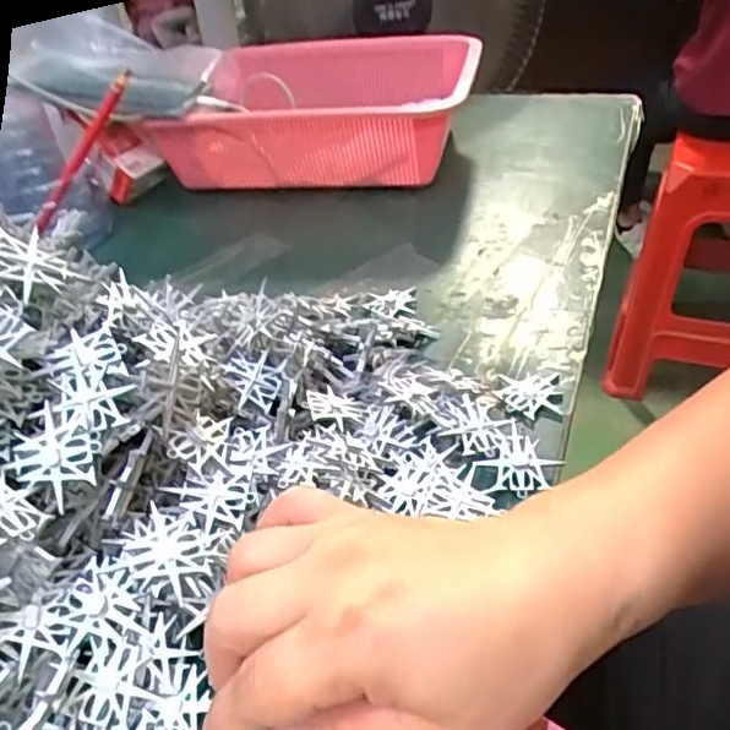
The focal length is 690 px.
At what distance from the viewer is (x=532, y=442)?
341 mm

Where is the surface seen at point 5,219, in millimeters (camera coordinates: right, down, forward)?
(-288, -116, 551)

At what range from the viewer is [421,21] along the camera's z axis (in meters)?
0.758

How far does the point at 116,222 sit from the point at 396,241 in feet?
0.821

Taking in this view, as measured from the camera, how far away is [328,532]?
0.728 feet

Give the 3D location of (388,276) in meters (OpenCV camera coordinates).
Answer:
(0.017, -0.064, 0.492)

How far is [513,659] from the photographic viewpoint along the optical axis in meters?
0.190

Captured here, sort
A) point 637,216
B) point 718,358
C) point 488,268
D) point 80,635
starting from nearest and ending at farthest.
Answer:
1. point 80,635
2. point 488,268
3. point 718,358
4. point 637,216

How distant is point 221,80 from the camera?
0.626 meters

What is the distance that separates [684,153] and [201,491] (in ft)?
3.989

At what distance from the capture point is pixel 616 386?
1431mm

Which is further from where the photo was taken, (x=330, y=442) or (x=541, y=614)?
(x=330, y=442)

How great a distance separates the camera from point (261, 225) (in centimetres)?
57.0

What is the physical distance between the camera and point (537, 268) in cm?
47.8

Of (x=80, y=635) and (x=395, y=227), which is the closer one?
(x=80, y=635)

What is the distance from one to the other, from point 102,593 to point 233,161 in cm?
42.8

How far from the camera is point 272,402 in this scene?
34.1 centimetres

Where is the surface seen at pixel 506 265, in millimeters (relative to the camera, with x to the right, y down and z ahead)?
(99, -70, 480)

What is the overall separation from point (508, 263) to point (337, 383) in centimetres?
17.3

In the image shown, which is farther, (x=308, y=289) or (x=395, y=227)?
(x=395, y=227)

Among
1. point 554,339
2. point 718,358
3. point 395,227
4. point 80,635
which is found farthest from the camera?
point 718,358

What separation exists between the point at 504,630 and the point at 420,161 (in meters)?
0.445

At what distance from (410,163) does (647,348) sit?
95.4 cm
